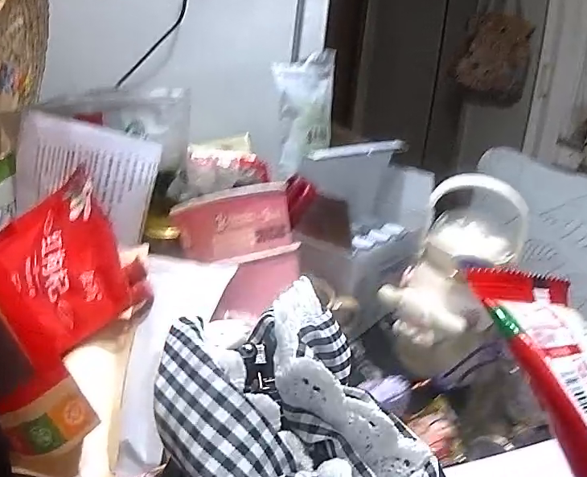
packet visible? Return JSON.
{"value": true}
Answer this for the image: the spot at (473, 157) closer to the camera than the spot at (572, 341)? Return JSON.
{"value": false}
